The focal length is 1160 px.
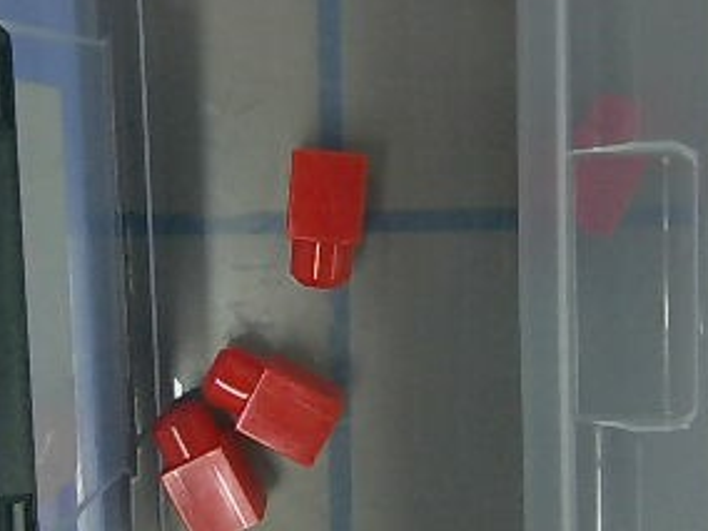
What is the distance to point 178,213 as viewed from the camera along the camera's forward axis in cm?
50.1

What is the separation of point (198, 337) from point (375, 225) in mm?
92

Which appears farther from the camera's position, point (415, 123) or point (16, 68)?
point (415, 123)

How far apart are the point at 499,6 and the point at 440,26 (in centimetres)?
2.7

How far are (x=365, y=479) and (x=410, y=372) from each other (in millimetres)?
52

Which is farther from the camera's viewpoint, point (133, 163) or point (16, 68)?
point (133, 163)

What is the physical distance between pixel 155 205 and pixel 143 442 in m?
0.106

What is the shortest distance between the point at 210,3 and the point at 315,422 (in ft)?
0.601

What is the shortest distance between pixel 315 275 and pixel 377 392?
0.071m

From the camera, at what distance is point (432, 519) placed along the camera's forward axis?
517 mm

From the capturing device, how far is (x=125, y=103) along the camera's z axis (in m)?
0.496

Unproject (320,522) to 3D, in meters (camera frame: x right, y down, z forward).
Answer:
(-0.015, 0.115, 0.516)

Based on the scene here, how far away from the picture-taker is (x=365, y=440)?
51.3 cm

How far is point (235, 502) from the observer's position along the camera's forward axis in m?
0.481

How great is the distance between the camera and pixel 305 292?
0.506 meters

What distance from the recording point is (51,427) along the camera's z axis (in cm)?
38.5

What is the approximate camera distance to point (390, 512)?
1.696ft

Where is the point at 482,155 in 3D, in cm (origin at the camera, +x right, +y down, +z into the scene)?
(5.5, -4.7, 50.1)

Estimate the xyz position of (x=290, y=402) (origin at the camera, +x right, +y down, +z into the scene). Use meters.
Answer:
(-0.026, 0.056, 0.473)

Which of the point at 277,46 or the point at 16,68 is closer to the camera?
the point at 16,68

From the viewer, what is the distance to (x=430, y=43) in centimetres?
49.6
